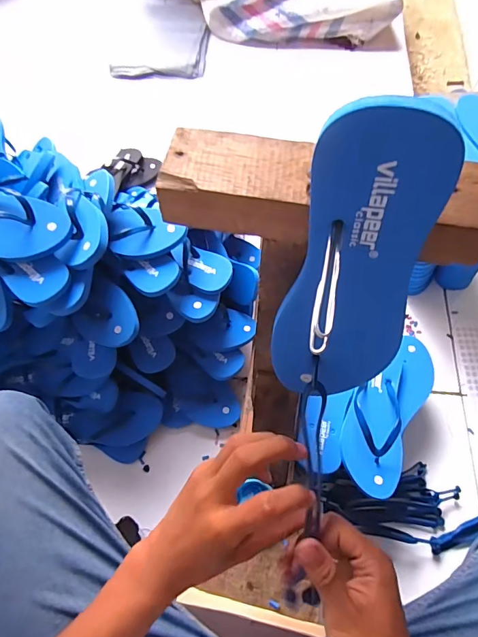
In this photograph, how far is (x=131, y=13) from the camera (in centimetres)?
129.5

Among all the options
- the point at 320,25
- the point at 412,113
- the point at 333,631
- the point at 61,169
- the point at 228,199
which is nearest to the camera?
the point at 412,113

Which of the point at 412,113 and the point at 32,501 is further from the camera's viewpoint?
the point at 32,501

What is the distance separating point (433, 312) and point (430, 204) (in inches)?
26.91

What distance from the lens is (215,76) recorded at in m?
1.180

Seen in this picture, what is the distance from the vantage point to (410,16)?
1468 millimetres

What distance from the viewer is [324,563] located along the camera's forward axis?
283 millimetres

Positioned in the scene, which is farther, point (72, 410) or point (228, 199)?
point (72, 410)

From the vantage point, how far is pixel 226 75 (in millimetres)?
1182

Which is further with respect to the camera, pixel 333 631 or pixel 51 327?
pixel 51 327

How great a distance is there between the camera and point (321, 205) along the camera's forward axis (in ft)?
0.758

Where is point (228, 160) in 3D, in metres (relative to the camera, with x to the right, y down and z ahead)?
(-0.007, -0.103, 0.266)

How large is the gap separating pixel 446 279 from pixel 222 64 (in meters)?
0.888

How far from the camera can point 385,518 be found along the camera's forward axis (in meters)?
0.664

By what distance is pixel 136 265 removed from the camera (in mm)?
639

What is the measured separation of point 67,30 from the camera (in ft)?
4.124

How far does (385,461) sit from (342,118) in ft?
1.795

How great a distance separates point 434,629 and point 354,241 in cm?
40.5

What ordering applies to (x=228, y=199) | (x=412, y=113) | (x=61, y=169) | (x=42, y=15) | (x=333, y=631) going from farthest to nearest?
(x=42, y=15), (x=61, y=169), (x=333, y=631), (x=228, y=199), (x=412, y=113)

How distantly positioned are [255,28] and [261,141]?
116.1 centimetres

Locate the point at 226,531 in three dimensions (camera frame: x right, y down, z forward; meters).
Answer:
(-0.009, 0.149, 0.288)

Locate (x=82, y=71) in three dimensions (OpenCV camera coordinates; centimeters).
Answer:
(-45.1, -70.9, 117.7)

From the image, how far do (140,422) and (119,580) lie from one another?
15.53 inches
